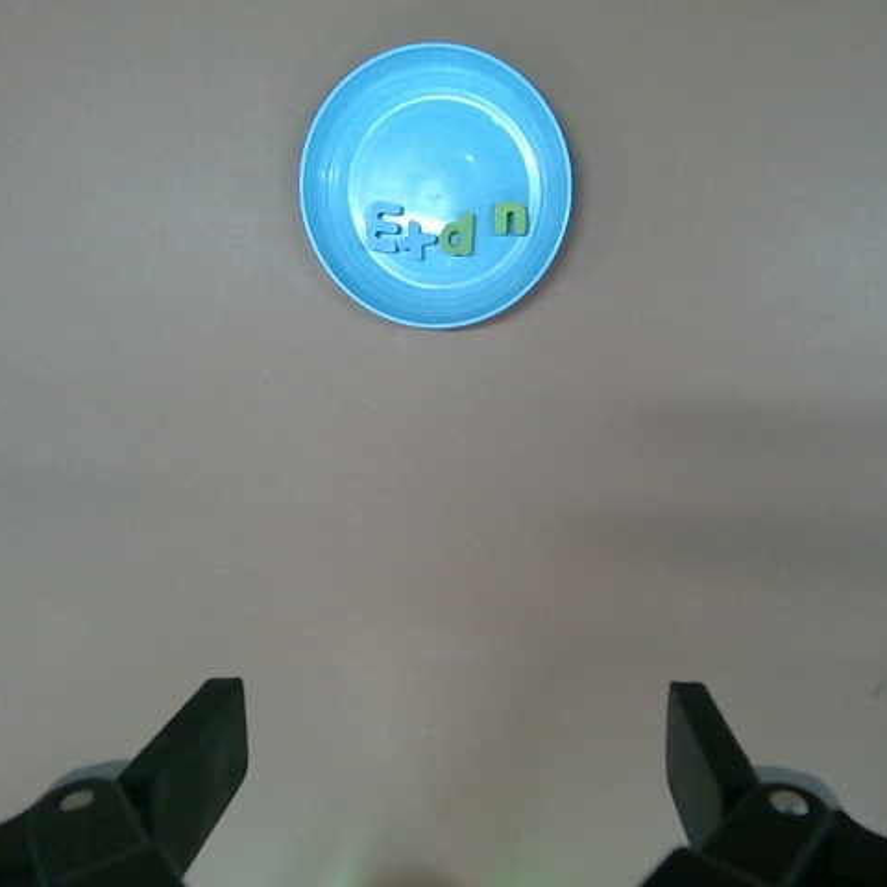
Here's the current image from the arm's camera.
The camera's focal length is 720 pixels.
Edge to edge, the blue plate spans 197 millimetres.
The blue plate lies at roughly 539 millimetres from the camera.
